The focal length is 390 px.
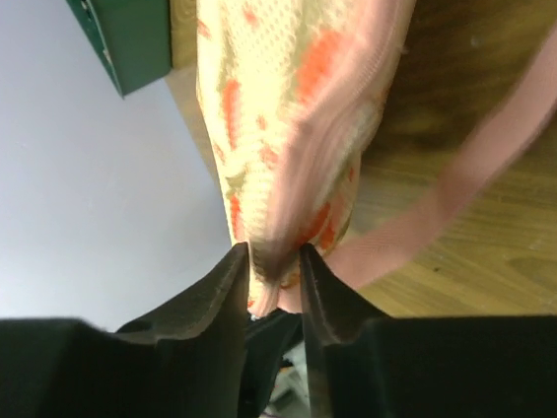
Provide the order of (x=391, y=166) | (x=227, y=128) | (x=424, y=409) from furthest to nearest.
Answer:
(x=391, y=166)
(x=227, y=128)
(x=424, y=409)

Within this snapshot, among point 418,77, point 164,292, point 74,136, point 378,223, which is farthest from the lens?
point 164,292

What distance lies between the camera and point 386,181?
240mm

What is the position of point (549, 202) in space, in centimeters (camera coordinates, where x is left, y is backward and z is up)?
(-10.7, -14.8, 0.2)

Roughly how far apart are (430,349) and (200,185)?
760 mm

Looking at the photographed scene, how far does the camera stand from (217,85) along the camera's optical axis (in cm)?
14.0

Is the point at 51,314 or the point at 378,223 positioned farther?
the point at 51,314

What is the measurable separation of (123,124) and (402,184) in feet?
1.96

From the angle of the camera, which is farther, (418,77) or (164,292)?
(164,292)

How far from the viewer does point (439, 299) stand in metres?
0.26

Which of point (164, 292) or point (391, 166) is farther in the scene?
point (164, 292)

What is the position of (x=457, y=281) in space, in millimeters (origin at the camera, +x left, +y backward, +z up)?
(-107, -227, -43)

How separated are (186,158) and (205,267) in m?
0.23

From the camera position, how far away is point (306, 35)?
0.10m

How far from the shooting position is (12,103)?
2.026 ft

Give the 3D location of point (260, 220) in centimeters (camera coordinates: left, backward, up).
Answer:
(0.6, -13.6, -0.4)

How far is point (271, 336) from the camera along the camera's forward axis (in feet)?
0.71

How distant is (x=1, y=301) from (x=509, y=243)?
2.549 feet

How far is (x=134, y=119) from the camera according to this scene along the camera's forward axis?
2.284 feet

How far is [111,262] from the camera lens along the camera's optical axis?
0.74 metres

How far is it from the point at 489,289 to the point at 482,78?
117 millimetres

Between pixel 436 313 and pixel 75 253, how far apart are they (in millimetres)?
648

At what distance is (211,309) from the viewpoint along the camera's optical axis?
85 mm
